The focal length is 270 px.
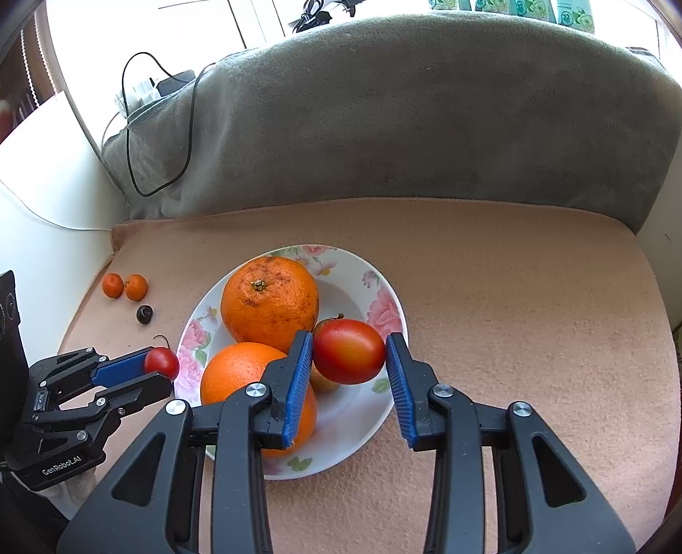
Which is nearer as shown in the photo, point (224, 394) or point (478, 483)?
point (478, 483)

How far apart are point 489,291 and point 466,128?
130mm

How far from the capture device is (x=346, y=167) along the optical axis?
23.6 cm

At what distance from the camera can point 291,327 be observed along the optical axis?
0.166m

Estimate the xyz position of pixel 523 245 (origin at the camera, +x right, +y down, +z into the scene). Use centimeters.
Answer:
(15.5, -2.6, 19.0)

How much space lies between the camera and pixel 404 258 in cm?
22.0

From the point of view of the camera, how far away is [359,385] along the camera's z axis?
6.12 inches

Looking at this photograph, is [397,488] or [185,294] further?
[185,294]

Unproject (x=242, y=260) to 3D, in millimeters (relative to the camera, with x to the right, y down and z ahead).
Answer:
(-107, -17, 281)

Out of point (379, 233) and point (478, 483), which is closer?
point (478, 483)

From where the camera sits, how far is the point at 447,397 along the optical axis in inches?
2.89

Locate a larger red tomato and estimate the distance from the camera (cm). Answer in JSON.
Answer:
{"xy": [349, 351], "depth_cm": 11.1}

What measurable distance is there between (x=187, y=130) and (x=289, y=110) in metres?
0.147

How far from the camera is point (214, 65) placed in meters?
0.196

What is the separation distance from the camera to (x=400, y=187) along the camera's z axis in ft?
0.801

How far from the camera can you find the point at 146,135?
0.247 metres

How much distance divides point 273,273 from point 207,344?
0.094 metres
